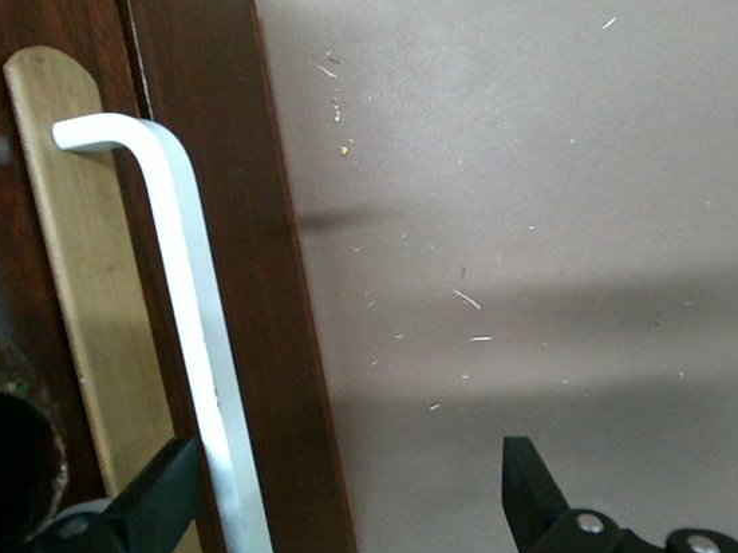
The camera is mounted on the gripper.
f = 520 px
Query: Please find the distance between the white bar at column 202, row 364 and the gripper's fingertips. In centimeters, please. Roughly is fine.
Result: Something like 6 cm.
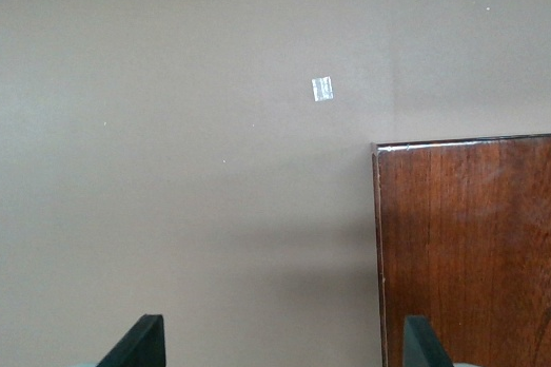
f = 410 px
Query: Please find the distance between the box at column 511, row 268 and the gripper's fingertips. In centimeters, please. Roughly is fine.
Result: Something like 24 cm.
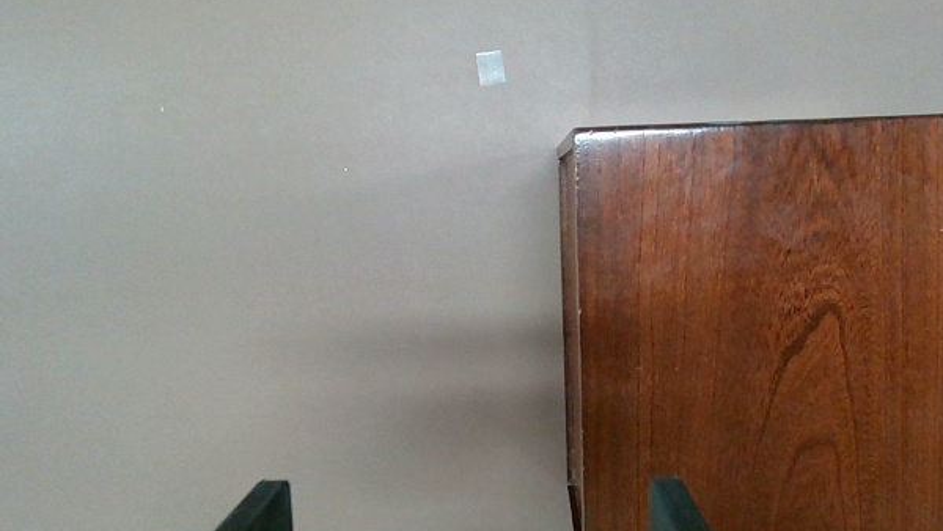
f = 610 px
Query: Please find the distance between the dark wooden box at column 786, row 362 and the gripper's fingertips. In centimeters, please. Roughly is fine.
Result: Something like 29 cm.
